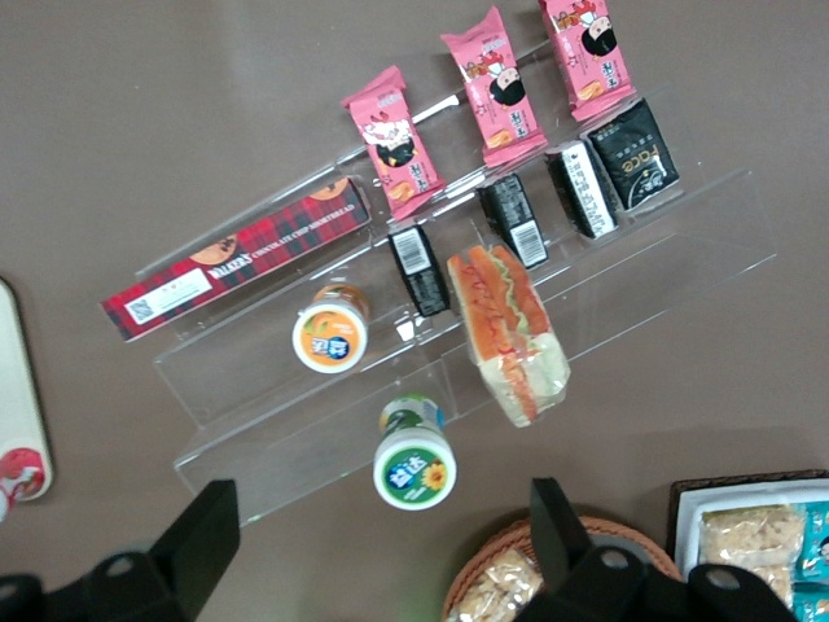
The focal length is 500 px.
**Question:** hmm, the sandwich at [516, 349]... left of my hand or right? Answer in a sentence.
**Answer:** The lateral correction needed for the sandwich at [516, 349] is to the right.

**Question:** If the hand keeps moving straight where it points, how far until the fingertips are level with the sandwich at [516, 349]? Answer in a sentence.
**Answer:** Only counting the approach direction, the sandwich at [516, 349] is forward of the fingertip plane by 146 mm.

